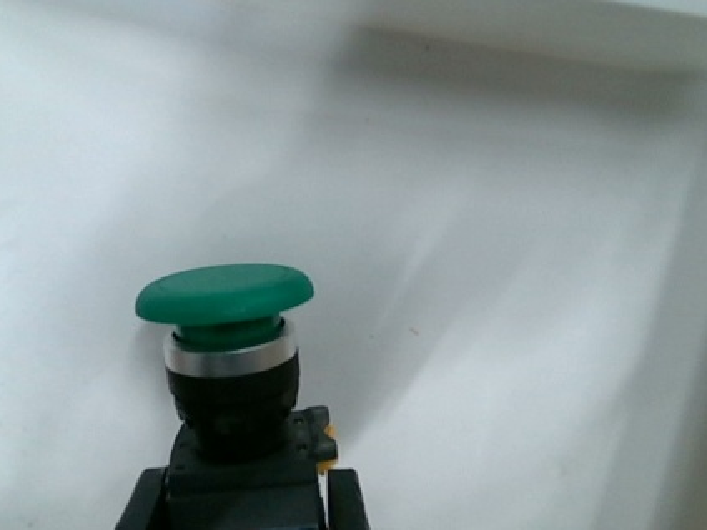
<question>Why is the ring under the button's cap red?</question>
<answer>It's silver, not red.</answer>
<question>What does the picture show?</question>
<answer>A push button switch with a wide green top, a silver ring and a black body is seen in front of a plain white surface.</answer>
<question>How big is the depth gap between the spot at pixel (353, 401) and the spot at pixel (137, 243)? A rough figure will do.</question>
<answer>0.03 metres.</answer>
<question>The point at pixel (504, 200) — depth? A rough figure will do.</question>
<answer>0.19 metres.</answer>
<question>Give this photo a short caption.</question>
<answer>Green mushroom-shaped push button against white</answer>
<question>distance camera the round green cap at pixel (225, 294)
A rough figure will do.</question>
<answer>0.14 metres.</answer>
